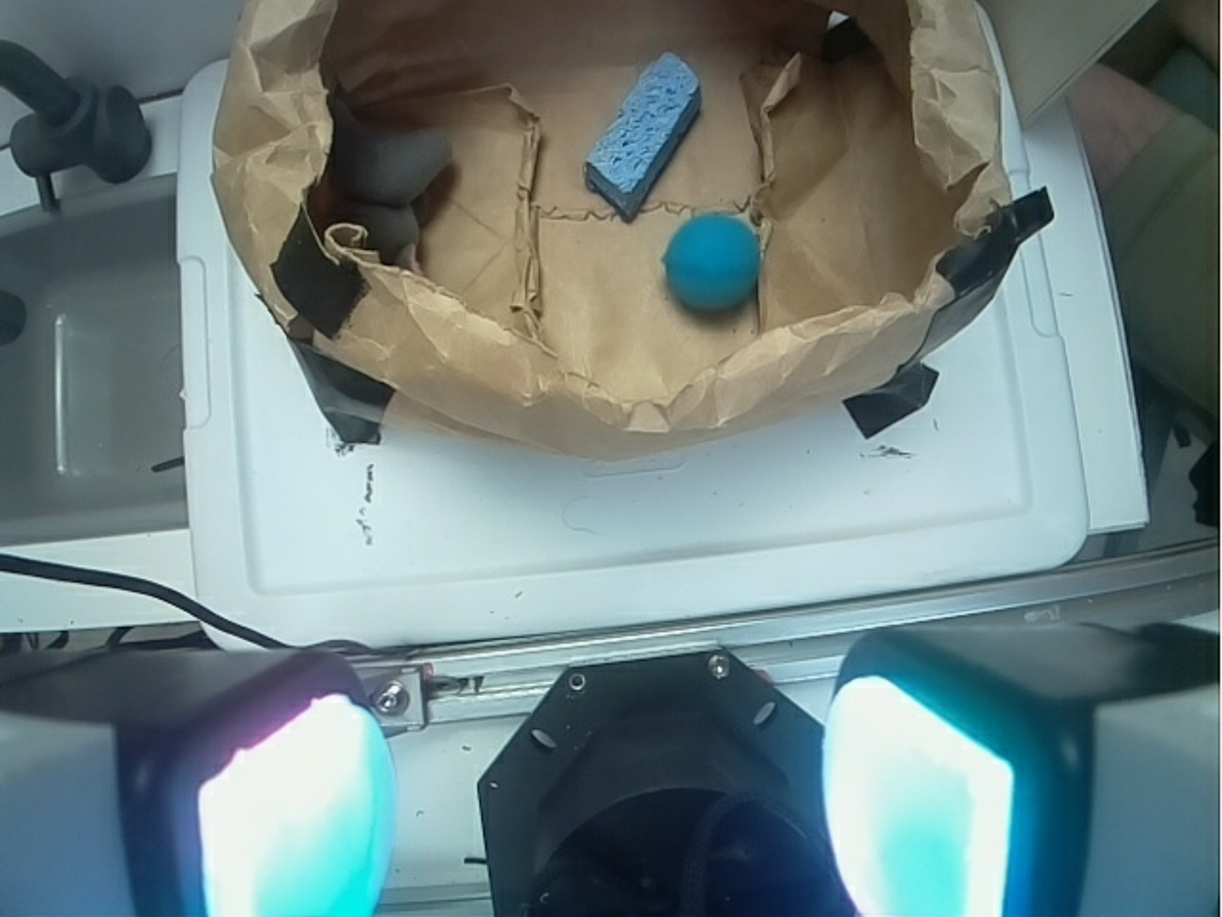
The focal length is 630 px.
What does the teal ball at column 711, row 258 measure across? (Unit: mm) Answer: Approximately 41 millimeters.
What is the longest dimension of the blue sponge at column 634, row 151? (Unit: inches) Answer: Around 2.7 inches long.
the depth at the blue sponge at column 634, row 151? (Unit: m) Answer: Estimated at 0.279 meters.
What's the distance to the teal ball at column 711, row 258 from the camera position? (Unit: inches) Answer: 10.8 inches from the camera.
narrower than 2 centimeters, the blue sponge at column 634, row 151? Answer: No
